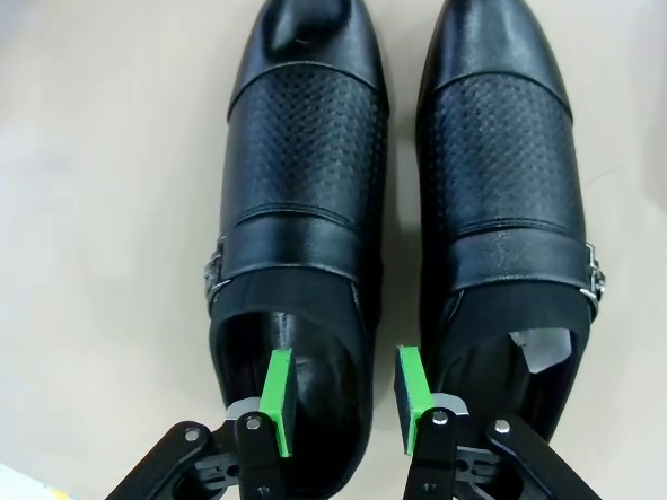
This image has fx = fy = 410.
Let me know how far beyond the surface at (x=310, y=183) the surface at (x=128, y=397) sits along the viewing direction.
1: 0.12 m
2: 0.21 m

1

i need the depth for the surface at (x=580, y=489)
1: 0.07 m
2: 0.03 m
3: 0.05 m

1

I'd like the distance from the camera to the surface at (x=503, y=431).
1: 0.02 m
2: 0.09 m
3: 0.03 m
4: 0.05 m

2

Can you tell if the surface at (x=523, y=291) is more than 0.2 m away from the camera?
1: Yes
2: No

2

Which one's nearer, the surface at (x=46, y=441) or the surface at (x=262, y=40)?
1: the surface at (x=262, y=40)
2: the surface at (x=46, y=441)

1

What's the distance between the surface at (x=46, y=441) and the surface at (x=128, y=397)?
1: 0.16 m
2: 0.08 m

1

